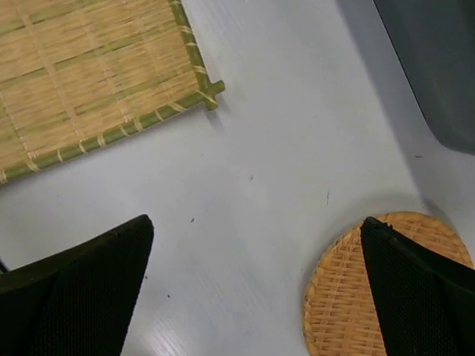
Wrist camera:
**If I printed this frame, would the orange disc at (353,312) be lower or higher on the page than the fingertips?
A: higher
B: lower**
B

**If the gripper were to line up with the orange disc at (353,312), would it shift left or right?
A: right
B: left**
A

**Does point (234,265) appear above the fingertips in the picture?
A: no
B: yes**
A

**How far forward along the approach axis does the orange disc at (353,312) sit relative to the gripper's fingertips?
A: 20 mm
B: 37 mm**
B

